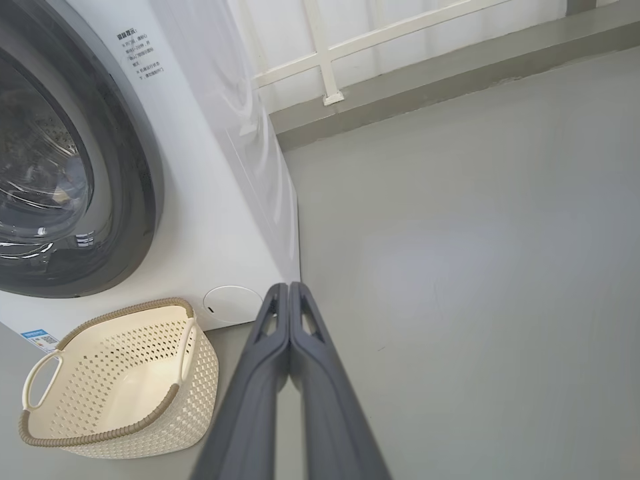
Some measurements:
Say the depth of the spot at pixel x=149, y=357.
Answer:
About 60.0 cm.
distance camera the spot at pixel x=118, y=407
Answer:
About 55.8 cm.
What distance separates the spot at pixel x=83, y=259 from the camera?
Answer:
About 42.5 cm.
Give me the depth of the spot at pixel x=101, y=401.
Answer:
About 55.2 cm.
